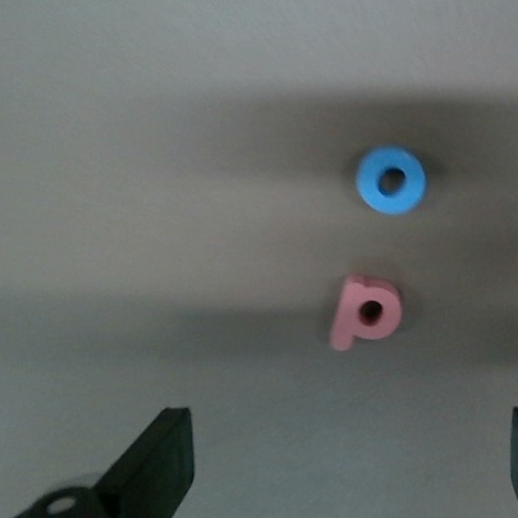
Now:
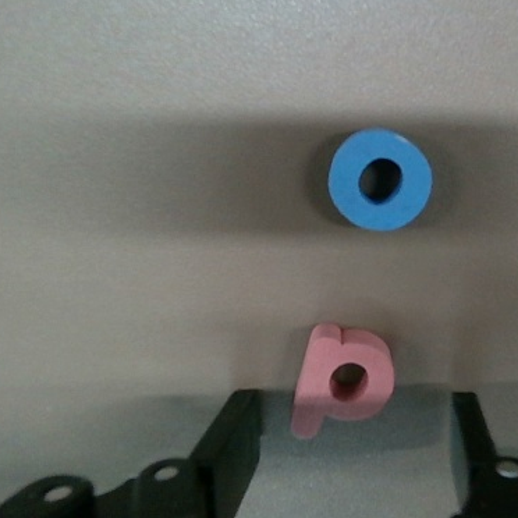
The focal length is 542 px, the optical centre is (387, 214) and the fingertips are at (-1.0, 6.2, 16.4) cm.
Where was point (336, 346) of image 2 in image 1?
[362, 288]
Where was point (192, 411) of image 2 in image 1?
[253, 322]
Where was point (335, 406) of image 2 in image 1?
[361, 329]
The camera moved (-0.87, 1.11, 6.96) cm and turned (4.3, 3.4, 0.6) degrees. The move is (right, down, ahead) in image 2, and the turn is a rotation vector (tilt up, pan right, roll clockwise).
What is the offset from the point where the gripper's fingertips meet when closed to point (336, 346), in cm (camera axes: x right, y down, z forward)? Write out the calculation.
Same point in image 1: (362, 288)
Lens distortion: small
With the camera's turn undone = (362, 288) rotated by (-4.3, -3.4, -0.6) degrees = (330, 331)
Parallax in y = 331 - 346 = -15 px
Pixels from centre = 331 - 214 = 117 px
Depth = (focal length · move down - pixels from centre · move ahead) / parallax = (542 · 1.11 - 117 · 6.96) / (-15) = (601.62 - 814.32) / (-15) = -212.7 / (-15) = 14.2 cm
Right of the camera = (x - centre x) · depth / focal length = (336 - 387) · 14.2 / 542 = -1.3 cm
Down from the camera = (y - centre y) · depth / focal length = (346 - 214) · 14.2 / 542 = 3.5 cm
Offset = (right, down, depth) - fingertips = (-1.3, 3.5, 14.2) - (-1.0, 6.2, 16.4) = (-0.3, -2.7, -2.2) cm
Between the fingers? no
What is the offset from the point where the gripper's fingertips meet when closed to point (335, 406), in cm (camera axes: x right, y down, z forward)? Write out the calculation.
Same point in image 1: (361, 329)
Lens distortion: small
With the camera's turn undone = (361, 329) rotated by (-4.3, -3.4, -0.6) degrees = (329, 373)
Parallax in y = 373 - 406 = -33 px
Pixels from centre = 373 - 214 = 159 px
Depth = (focal length · move down - pixels from centre · move ahead) / parallax = (542 · 1.11 - 159 · 6.96) / (-33) = (601.62 - 1106.64) / (-33) = -505.02 / (-33) = 15.3 cm
Right of the camera = (x - centre x) · depth / focal length = (335 - 387) · 15.3 / 542 = -1.5 cm
Down from the camera = (y - centre y) · depth / focal length = (406 - 214) · 15.3 / 542 = 5.4 cm
Offset = (right, down, depth) - fingertips = (-1.5, 5.4, 15.3) - (-1.0, 6.2, 16.4) = (-0.5, -0.8, -1.1) cm
Between the fingers? yes
